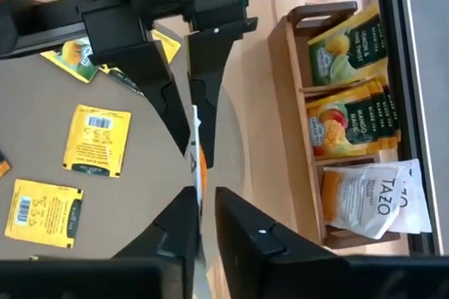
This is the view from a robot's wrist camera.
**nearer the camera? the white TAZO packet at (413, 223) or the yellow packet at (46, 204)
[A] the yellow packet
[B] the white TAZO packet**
B

